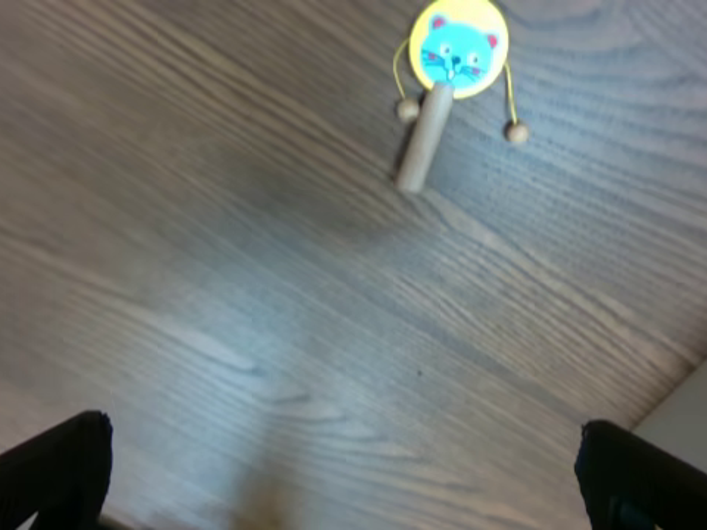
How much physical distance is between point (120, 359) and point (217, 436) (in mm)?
88

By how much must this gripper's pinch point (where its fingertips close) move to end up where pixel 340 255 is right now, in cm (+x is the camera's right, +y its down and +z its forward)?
(-0.6, -4.0, 19.9)

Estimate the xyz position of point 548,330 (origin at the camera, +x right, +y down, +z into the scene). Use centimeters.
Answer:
(12.2, 4.1, 30.1)

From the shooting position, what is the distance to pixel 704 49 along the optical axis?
244mm

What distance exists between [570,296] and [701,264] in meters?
0.075

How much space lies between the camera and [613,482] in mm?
84

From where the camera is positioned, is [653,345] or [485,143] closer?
[485,143]

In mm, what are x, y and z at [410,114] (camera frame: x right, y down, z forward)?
(30, -80, 255)

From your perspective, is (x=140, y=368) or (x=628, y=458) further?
(x=140, y=368)

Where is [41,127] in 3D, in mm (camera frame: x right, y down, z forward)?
(-186, -82, 281)

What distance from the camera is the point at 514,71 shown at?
254 mm

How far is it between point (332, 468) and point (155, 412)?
13.5cm

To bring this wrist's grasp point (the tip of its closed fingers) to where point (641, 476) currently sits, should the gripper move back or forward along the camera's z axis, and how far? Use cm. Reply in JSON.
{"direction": "back", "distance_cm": 1.9}

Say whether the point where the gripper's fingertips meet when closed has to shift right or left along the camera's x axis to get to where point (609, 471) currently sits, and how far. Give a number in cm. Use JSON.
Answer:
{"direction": "right", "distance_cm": 4.8}

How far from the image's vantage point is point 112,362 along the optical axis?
1.090ft

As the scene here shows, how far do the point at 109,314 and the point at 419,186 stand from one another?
0.222m

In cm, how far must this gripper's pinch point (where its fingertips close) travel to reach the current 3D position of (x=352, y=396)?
23.9

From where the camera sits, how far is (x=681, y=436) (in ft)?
0.930

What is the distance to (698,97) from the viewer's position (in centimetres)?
25.2

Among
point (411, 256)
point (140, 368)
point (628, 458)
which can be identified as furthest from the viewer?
point (140, 368)

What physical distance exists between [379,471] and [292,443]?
0.218 ft

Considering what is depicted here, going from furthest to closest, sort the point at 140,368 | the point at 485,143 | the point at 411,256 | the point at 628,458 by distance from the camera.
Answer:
the point at 140,368 > the point at 411,256 > the point at 485,143 > the point at 628,458

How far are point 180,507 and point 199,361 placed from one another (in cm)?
13.7

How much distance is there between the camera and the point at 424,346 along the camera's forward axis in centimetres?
31.1

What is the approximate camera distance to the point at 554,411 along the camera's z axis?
12.61 inches

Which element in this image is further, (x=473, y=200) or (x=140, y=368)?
(x=140, y=368)

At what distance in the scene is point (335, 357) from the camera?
1.043 feet
